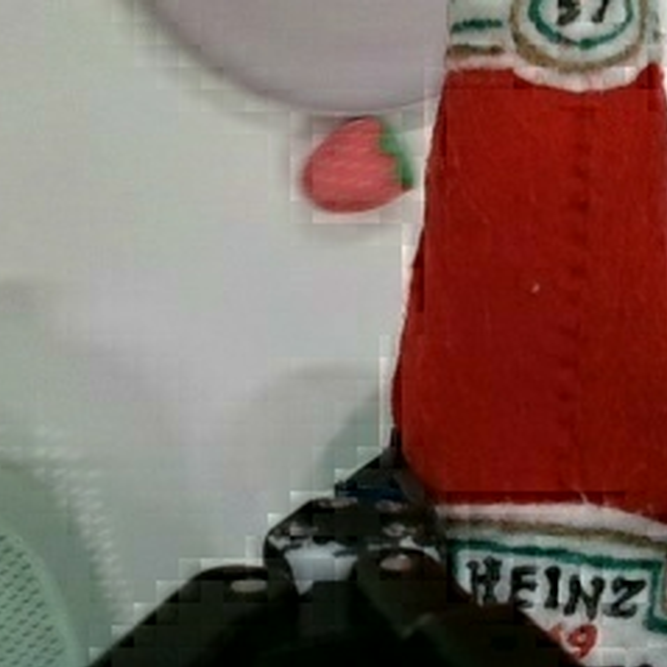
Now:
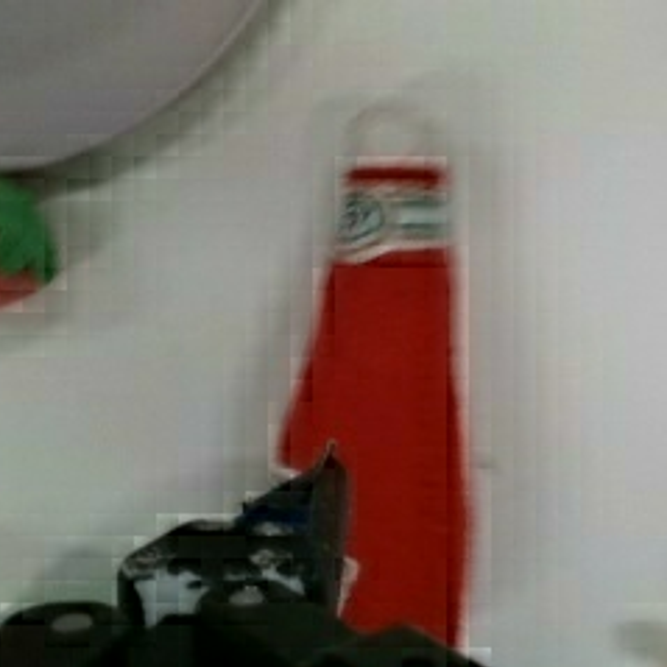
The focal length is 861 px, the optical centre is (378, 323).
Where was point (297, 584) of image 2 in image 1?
on the gripper
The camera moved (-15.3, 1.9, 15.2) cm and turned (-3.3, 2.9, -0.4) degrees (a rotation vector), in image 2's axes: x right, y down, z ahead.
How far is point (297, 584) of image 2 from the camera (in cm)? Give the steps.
Same point in image 1: it moves with the camera, so can't triangulate
Estimated depth: about 10.8 cm
